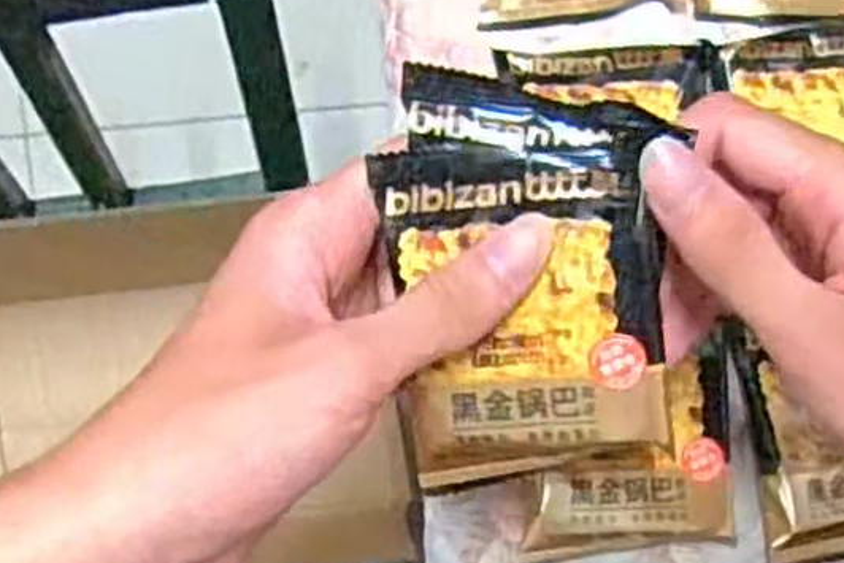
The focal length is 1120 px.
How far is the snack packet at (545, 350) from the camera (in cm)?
30.8
